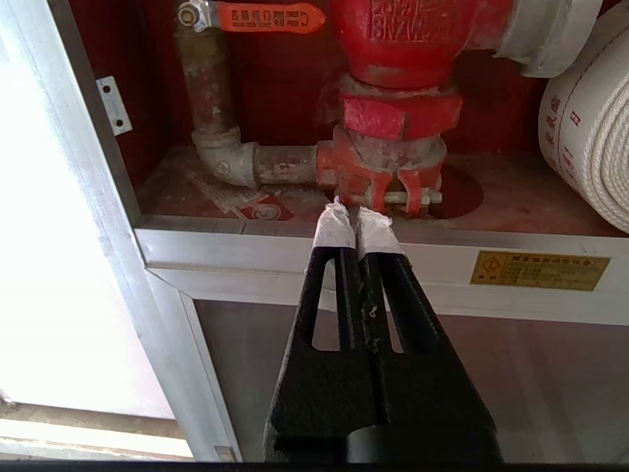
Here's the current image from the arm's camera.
Question: Quick question, how long is the orange label, in cm? Number only.
Answer: 9.2

